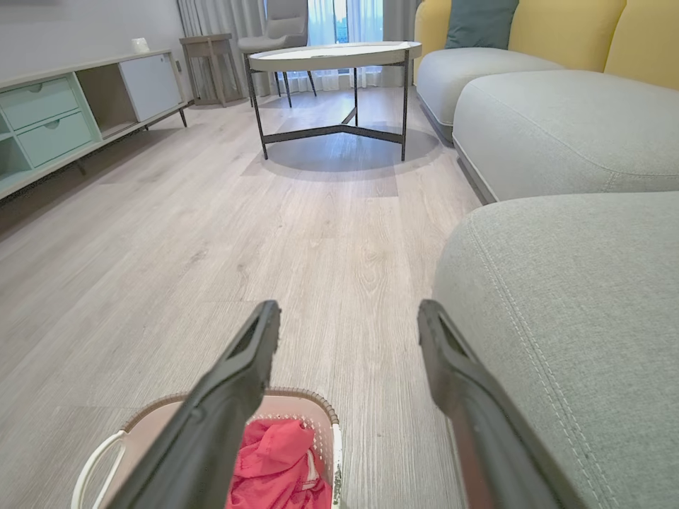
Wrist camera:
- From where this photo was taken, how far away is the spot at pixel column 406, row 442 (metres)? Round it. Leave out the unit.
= 0.6
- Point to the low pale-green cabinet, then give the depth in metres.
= column 1, row 141, 1.3 m
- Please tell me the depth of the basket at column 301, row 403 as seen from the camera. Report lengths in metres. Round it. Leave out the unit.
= 0.5
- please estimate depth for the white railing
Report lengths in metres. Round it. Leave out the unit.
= No white railing visible
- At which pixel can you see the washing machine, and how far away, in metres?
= Not in frame
